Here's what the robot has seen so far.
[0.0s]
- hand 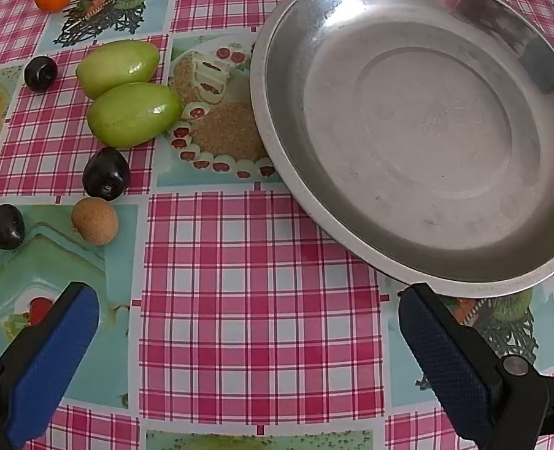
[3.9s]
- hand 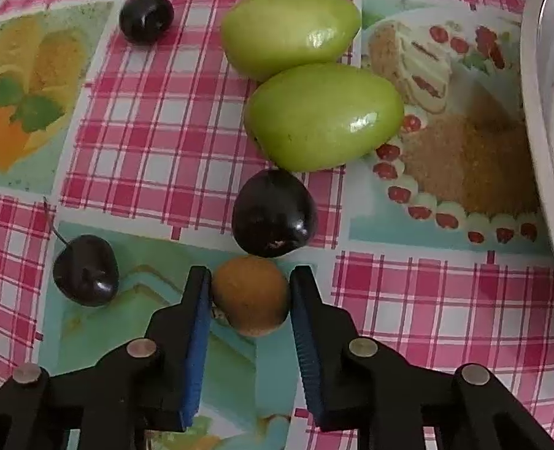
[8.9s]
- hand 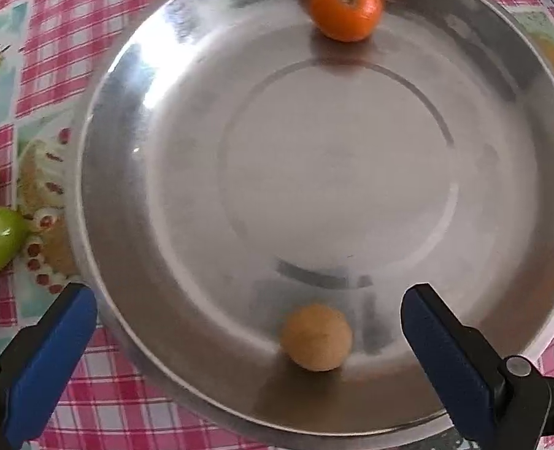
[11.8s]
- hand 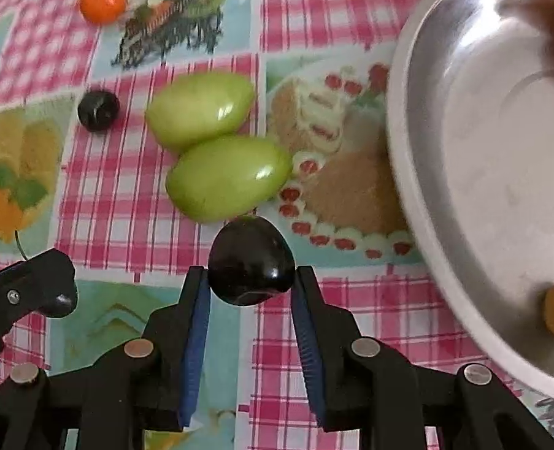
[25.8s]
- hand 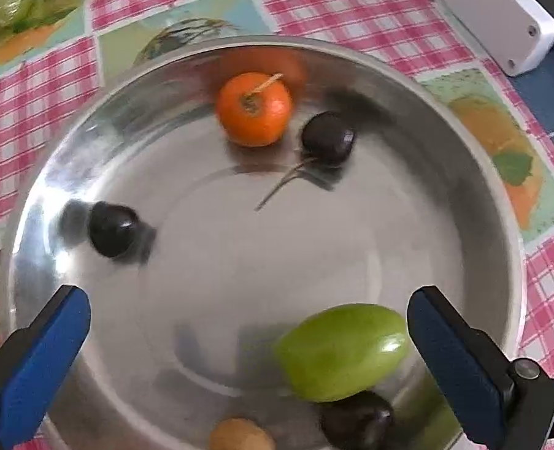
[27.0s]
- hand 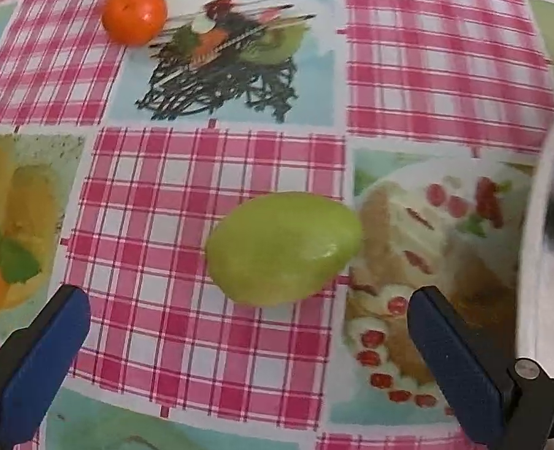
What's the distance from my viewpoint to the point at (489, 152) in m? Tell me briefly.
0.15 metres.
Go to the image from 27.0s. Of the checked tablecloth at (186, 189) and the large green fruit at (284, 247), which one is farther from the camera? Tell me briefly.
Probably the checked tablecloth.
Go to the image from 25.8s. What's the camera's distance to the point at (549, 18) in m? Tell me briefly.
The depth is 0.17 metres.
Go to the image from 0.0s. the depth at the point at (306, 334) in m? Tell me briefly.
The camera is 0.18 metres from the point at (306, 334).
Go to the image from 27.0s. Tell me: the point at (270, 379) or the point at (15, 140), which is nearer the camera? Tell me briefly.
The point at (270, 379), I think.
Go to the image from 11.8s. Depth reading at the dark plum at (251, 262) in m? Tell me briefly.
0.11 metres from the camera.
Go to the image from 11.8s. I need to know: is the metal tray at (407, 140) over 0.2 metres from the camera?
Nope.
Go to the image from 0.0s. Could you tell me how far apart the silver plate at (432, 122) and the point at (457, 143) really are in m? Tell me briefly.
0.02 metres or so.
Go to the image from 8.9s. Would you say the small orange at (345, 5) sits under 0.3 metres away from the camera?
Yep.
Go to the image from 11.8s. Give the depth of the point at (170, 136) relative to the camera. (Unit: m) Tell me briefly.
It's 0.17 metres away.
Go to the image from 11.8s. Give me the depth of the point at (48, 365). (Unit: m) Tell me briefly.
That's 0.18 metres.
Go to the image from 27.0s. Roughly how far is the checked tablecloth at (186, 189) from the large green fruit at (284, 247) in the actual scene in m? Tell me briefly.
The distance is about 0.06 metres.
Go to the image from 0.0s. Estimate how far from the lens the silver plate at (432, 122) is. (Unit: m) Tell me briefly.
Estimated at 0.22 metres.
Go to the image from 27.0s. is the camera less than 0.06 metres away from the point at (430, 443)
Nope.
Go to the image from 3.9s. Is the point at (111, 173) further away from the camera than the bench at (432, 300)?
Yep.
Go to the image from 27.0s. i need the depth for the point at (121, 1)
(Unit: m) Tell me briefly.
Roughly 0.16 metres.
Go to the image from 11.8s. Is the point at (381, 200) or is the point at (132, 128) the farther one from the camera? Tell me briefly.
I'd go with the point at (132, 128).
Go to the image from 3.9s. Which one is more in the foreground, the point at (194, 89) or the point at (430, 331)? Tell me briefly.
The point at (430, 331) is nearer the lens.
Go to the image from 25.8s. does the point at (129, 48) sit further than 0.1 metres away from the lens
Yep.
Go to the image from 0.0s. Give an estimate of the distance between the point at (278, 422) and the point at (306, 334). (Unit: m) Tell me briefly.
Best guess: 0.05 metres.
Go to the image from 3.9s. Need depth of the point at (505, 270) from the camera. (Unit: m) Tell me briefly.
The point at (505, 270) sits about 0.13 metres away.
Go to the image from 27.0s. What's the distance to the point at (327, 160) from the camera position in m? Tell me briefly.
The point at (327, 160) sits about 0.16 metres away.
